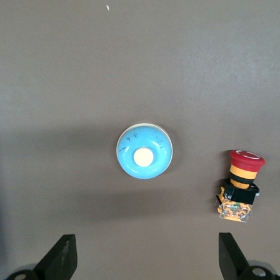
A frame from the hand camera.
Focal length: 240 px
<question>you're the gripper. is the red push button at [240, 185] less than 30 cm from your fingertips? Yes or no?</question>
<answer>yes</answer>
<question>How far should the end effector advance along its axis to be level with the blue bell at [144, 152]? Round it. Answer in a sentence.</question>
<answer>The along-axis distance from the fingertips to the blue bell at [144, 152] works out to 9 cm.</answer>
